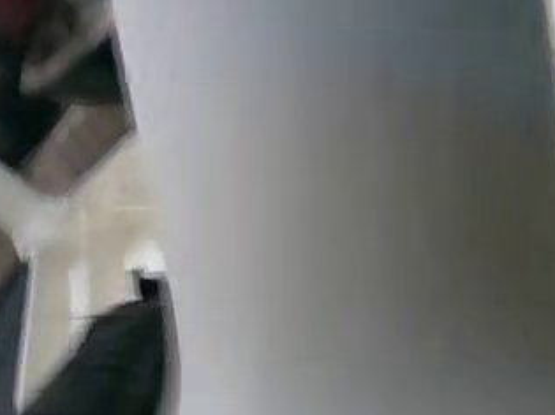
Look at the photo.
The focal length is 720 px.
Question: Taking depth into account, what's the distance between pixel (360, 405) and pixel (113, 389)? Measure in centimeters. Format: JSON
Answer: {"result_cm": 2.6}

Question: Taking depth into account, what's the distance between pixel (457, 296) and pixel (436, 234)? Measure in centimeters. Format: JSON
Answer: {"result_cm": 0.5}

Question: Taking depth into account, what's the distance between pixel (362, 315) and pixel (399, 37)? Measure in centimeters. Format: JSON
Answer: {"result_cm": 2.1}

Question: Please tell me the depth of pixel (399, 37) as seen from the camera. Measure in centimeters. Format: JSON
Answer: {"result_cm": 5.4}

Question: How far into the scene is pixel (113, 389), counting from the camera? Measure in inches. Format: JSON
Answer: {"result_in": 2.7}

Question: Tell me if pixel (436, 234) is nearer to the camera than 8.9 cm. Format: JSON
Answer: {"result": true}

